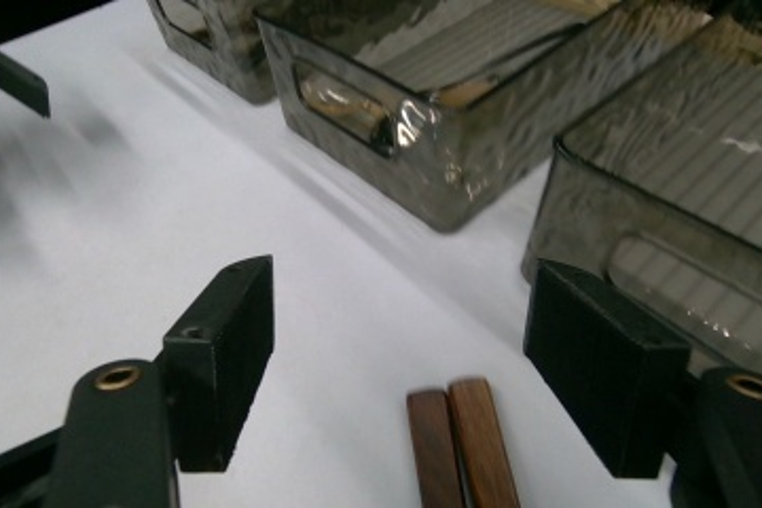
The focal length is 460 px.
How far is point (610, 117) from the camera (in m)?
0.178
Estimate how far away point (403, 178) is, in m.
0.234
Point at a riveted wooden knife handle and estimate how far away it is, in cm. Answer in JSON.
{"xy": [492, 481], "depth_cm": 15.6}
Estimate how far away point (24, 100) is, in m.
0.288
